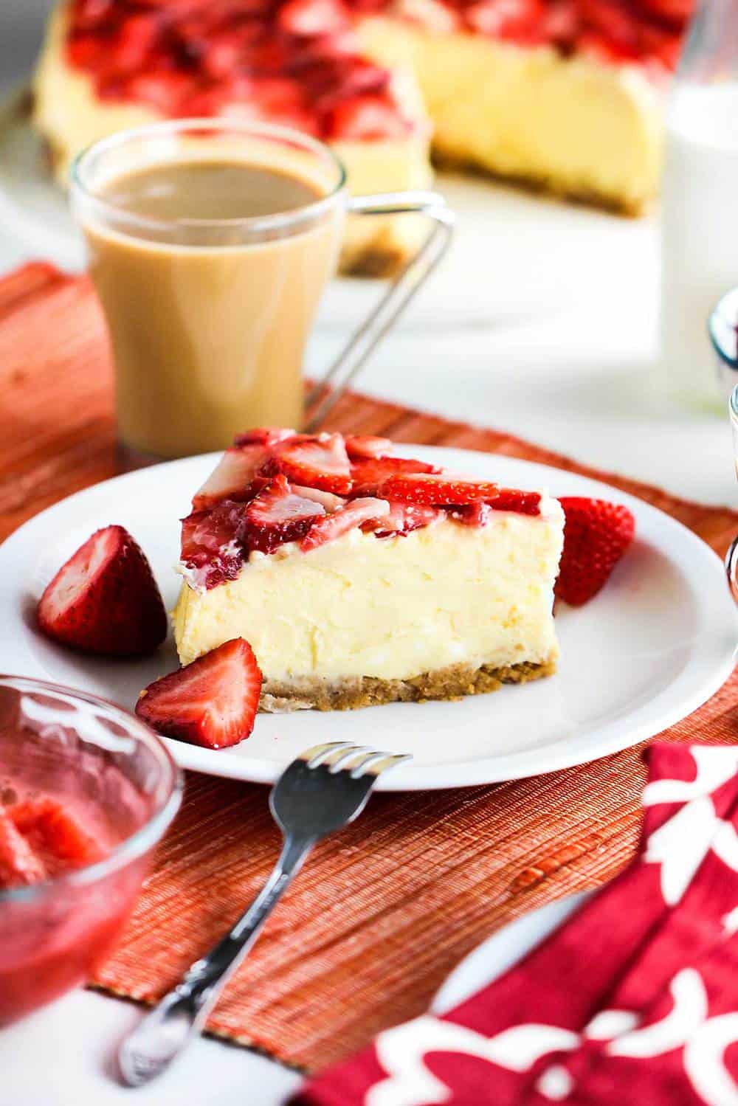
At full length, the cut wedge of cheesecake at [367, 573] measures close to 102 millimetres.
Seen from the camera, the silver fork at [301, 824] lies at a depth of 586 millimetres.
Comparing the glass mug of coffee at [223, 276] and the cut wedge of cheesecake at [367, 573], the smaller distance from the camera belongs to the cut wedge of cheesecake.
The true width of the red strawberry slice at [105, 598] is 34 millimetres.
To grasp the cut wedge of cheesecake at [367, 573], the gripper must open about 73 millimetres.
